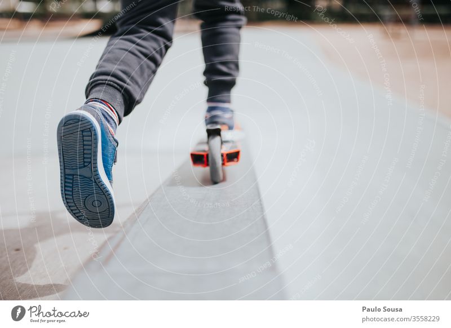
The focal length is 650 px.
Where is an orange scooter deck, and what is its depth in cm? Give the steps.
Position in the image: (225, 151)
Endpoints: (190, 156), (241, 151)
Size in pixels = √((241 − 190)² + (156 − 151)²) = 51 px
Physical size ≈ 11.1 cm
Distance = focal length × physical size / size in pixels = 650 × 11.1 / 51 = 141.5 cm
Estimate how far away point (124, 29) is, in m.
1.25
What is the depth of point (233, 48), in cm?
140.9
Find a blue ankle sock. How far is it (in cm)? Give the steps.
Position in the image: (106, 113)
Endpoints: (94, 98), (116, 128)
Size in pixels = √((116 − 94)² + (128 − 98)²) = 37 px
Physical size ≈ 6.5 cm
Distance = focal length × physical size / size in pixels = 650 × 6.5 / 37 = 114.2 cm
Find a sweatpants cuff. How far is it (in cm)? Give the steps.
Position in the image: (109, 97)
Endpoints: (92, 87), (124, 109)
Size in pixels = √((124 − 92)² + (109 − 87)²) = 39 px
Physical size ≈ 6.9 cm
Distance = focal length × physical size / size in pixels = 650 × 6.9 / 39 = 115.0 cm
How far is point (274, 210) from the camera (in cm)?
133.6
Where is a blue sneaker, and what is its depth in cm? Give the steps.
Position in the image: (87, 166)
Endpoints: (82, 106), (93, 227)
Size in pixels = √((93 − 82)² + (227 − 106)²) = 121 px
Physical size ≈ 20.2 cm
Distance = focal length × physical size / size in pixels = 650 × 20.2 / 121 = 108.5 cm
